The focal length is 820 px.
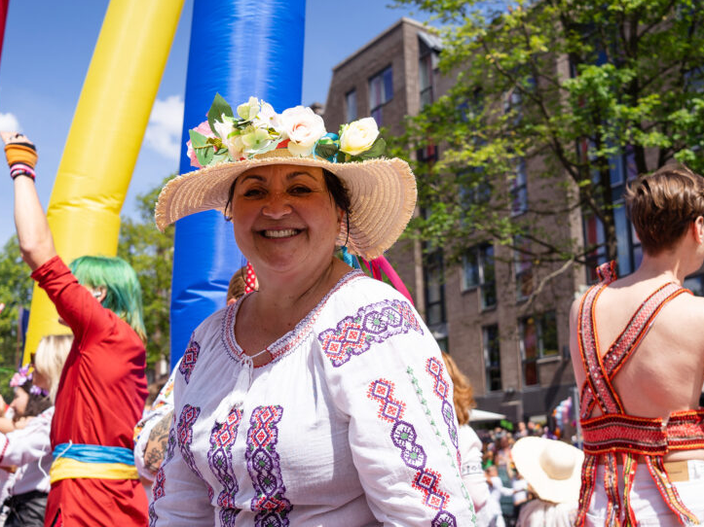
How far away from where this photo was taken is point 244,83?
4.99m

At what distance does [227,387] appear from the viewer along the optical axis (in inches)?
75.6

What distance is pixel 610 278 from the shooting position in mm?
2958

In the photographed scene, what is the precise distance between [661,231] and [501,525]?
620 centimetres

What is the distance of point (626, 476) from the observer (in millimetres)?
2545

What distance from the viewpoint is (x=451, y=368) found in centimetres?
456

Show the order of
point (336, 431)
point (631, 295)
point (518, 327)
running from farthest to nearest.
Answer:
point (518, 327) → point (631, 295) → point (336, 431)

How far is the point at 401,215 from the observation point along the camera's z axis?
221cm

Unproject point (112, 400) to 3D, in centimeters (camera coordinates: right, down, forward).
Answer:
(-97, 55, 333)

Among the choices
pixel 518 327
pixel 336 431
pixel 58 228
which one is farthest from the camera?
pixel 518 327

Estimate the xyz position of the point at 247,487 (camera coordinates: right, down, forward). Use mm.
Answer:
(-223, 480, 1754)

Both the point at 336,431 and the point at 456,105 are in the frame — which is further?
the point at 456,105

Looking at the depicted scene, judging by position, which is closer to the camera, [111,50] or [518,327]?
[111,50]

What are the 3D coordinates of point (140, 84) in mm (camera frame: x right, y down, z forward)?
(-1708, -1452, 6687)

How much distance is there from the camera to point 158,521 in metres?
2.01

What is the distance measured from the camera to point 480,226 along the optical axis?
13.8 meters

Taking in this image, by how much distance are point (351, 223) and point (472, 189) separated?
1261 centimetres

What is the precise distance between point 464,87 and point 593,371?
1201cm

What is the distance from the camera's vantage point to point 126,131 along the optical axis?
669 cm

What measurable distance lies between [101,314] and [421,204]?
1181 centimetres

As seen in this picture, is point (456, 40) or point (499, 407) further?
point (499, 407)

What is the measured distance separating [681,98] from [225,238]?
9.43 meters

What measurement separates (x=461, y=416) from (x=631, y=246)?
1947cm
